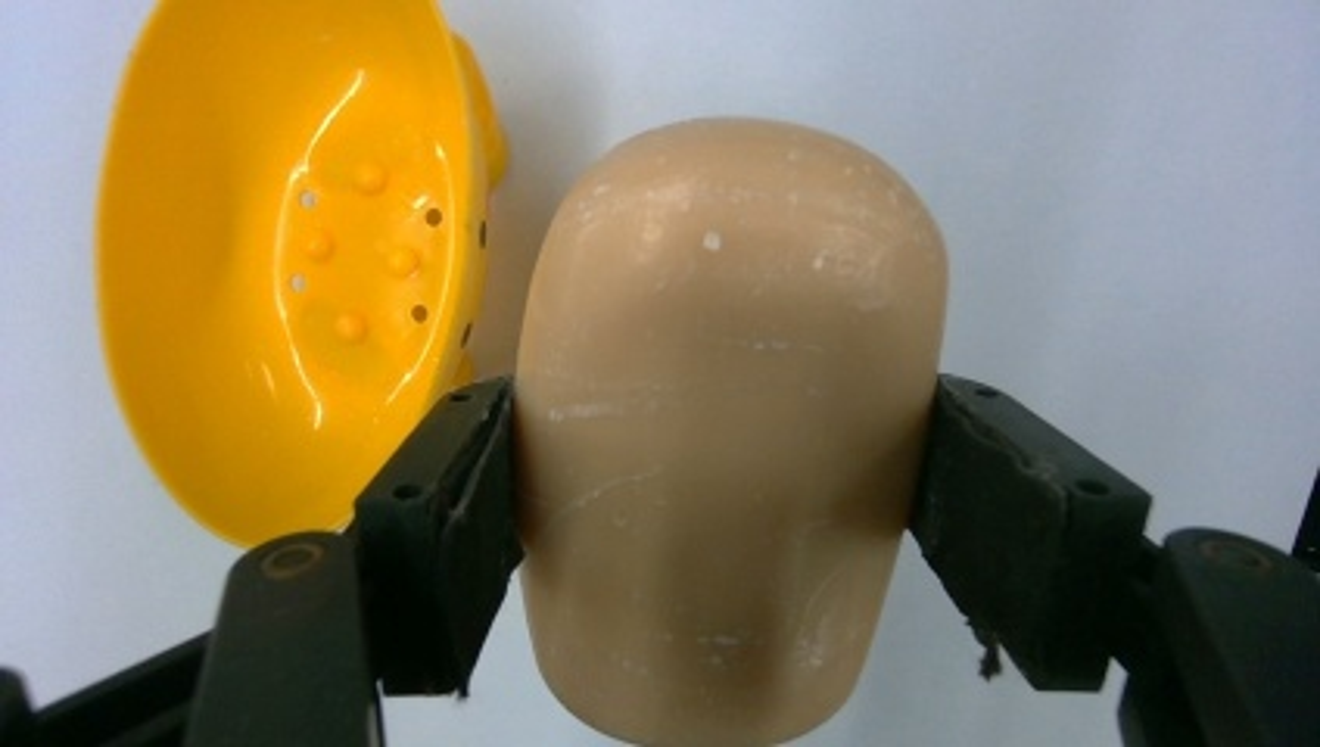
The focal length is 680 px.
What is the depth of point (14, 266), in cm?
19.4
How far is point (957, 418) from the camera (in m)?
0.09
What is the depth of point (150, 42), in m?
0.13
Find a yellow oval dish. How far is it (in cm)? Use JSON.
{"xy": [303, 160], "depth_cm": 15.9}
